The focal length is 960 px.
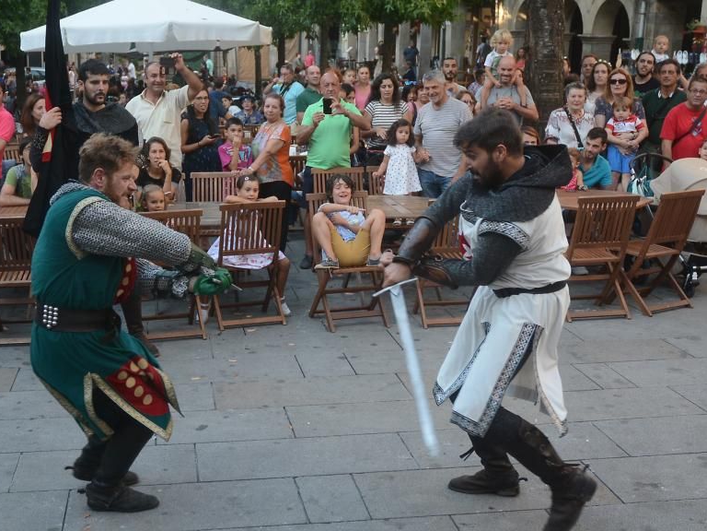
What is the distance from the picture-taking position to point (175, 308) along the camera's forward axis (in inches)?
307

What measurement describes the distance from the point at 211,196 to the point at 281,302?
1916 millimetres

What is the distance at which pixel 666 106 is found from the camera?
33.2 feet

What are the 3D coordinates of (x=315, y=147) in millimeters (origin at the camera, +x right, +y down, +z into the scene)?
(-369, -1141, 9297)

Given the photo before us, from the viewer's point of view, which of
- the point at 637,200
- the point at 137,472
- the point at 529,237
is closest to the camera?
the point at 529,237

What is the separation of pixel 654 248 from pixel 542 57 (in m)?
3.15

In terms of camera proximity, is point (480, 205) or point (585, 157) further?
point (585, 157)

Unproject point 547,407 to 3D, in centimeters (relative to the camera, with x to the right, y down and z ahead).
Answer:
(80, 59, 403)

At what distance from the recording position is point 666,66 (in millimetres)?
10075

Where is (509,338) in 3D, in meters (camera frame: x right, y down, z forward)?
(0.63, 0.30, 3.93)

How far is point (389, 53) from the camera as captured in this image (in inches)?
756

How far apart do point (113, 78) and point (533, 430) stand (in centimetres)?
1411

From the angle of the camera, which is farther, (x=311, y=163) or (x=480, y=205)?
(x=311, y=163)

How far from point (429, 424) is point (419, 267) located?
0.82 m

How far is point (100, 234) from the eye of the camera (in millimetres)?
3710

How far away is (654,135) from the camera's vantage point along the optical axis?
1015 centimetres

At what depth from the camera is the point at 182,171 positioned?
30.9 feet

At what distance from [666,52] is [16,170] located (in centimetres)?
988

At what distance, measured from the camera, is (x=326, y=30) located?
20.6 meters

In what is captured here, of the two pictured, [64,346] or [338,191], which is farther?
[338,191]

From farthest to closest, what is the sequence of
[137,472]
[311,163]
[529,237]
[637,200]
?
[311,163]
[637,200]
[137,472]
[529,237]

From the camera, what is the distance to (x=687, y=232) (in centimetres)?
799

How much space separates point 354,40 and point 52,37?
4484 centimetres
